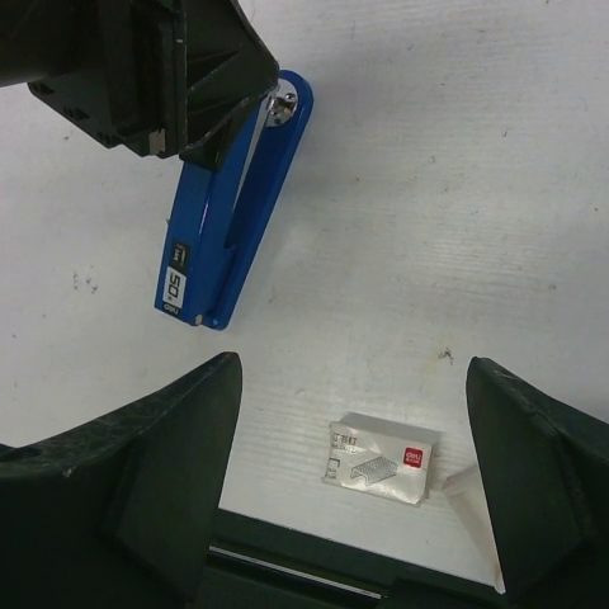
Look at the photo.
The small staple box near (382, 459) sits 10.7 cm from the gripper's fingertips.
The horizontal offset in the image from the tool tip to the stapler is 7.2 cm to the left.
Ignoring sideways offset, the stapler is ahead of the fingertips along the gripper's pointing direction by 11.3 cm.
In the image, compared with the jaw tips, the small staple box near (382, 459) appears lower.
